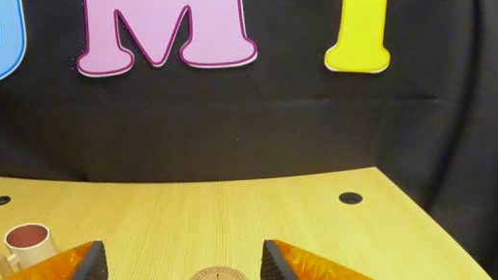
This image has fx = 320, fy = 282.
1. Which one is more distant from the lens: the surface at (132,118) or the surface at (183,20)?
surface at (132,118)
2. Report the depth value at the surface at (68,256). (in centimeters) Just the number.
12.0
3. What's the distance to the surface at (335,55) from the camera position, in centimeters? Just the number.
61.8
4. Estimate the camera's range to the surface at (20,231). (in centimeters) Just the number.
37.5
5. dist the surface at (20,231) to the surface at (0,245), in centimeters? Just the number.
15.0
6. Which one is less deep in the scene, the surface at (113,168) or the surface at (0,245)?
surface at (0,245)
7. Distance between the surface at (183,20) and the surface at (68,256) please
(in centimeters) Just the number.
52.0
